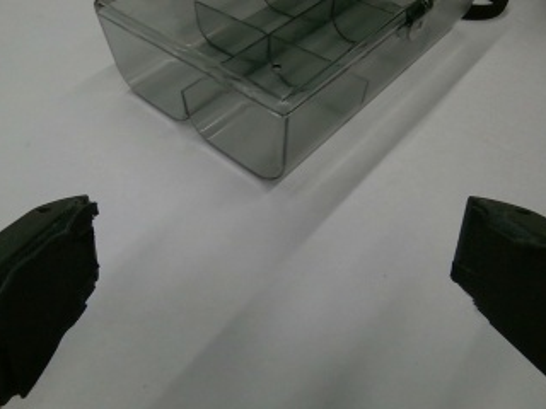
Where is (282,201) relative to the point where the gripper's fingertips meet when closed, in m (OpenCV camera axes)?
(0.002, -0.003, 0.054)

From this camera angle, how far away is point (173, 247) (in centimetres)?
15.1

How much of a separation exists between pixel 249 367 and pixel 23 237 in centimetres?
8.6

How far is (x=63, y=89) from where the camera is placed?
211 mm

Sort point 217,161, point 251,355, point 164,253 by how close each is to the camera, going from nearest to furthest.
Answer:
point 251,355 < point 164,253 < point 217,161

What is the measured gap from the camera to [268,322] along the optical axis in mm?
134

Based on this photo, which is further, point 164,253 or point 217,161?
point 217,161

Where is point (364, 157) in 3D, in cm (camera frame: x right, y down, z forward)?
(4.4, -2.3, 18.2)

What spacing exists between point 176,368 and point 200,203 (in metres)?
0.07

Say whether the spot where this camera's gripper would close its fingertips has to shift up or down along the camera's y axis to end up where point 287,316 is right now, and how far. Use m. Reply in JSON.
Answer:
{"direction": "down", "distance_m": 0.039}

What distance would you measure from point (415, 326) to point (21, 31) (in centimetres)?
30.4

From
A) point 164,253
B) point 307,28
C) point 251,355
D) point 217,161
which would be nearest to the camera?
point 251,355

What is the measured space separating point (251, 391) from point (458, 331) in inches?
2.95

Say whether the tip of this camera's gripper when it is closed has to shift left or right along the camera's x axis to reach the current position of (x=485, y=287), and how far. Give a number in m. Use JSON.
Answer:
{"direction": "right", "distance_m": 0.045}

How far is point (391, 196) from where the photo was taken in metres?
0.17

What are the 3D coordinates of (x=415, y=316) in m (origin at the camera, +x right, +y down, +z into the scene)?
(0.051, 0.040, 0.137)

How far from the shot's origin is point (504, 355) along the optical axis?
0.426 feet

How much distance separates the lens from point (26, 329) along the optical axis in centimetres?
6.3

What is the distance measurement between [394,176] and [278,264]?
0.232ft

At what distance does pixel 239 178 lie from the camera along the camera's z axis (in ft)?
0.57

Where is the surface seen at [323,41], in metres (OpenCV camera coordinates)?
(0.031, -0.102, 0.234)

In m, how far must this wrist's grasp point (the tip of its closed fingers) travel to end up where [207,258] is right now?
0.05

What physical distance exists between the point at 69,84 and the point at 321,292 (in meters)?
0.19

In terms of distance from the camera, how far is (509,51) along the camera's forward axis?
23.3cm

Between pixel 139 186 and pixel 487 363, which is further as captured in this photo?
pixel 139 186

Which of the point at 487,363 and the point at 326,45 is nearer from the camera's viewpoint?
the point at 487,363

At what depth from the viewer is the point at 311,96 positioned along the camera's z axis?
13.6cm
